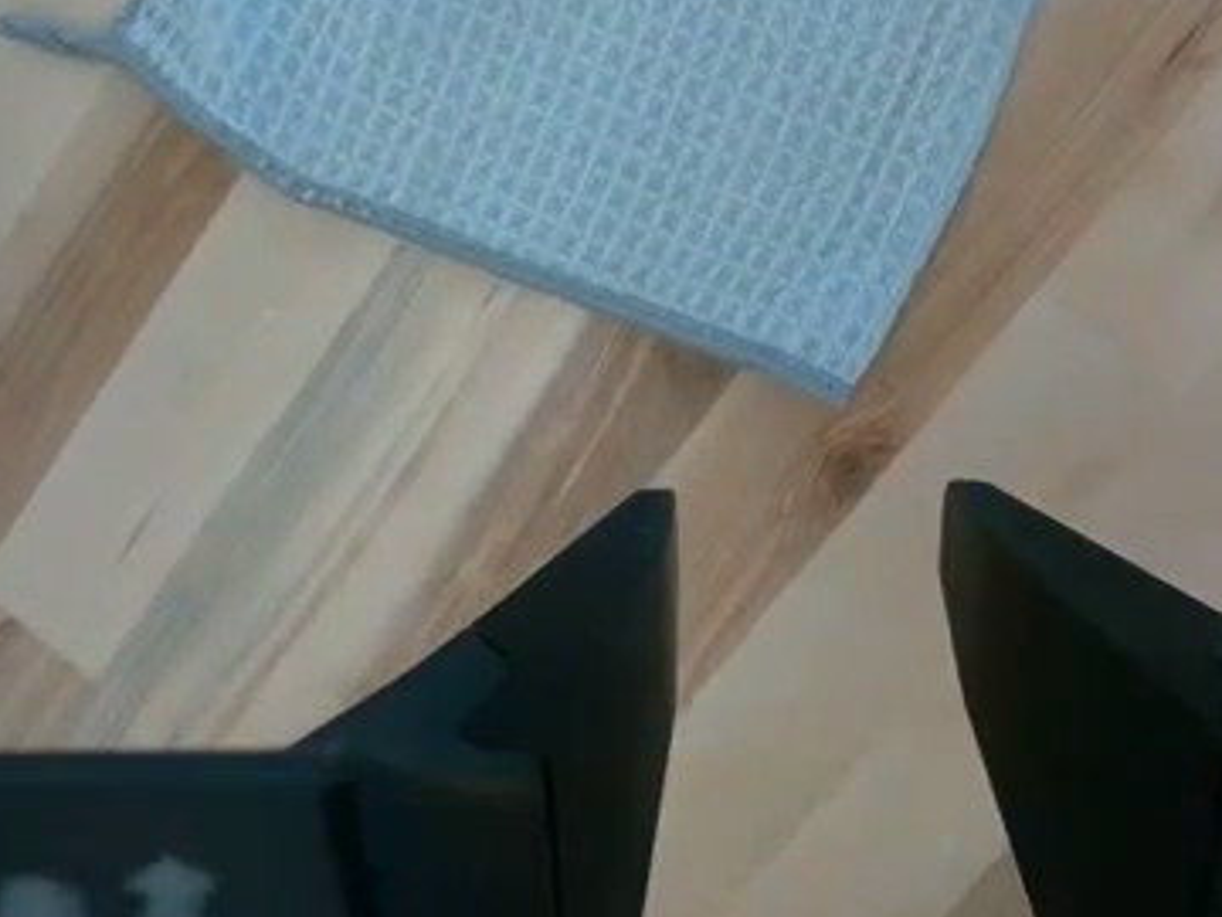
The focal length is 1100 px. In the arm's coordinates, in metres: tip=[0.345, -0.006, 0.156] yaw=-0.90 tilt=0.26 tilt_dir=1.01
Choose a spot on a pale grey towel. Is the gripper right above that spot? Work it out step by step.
Pale grey towel: pixel (582, 5)
Going straight down, the gripper lands at: (805, 361)
Error right in the image ≈ -0.054 m
Error up in the image ≈ 0.083 m
Image right, in the arm's axes = (cos(yaw), sin(yaw)) = (cos(-0.90), sin(-0.90)) = (0.622, -0.783)
Image up, in the arm's axes = (-sin(yaw), cos(yaw)) = (0.783, 0.622)
Move = error right × image right + error up × image up = -0.054 × (0.622, -0.783) + 0.083 × (0.783, 0.622) = (0.031, 0.094) m
Goal = tip + move = (0.345, -0.006) + (0.031, 0.094) = (0.376, 0.088) m
Length of the move = √(0.031² + 0.094²) = 0.099 m
Lined up (within 0.02 m)? 0.099 ≥ 0.02, so no
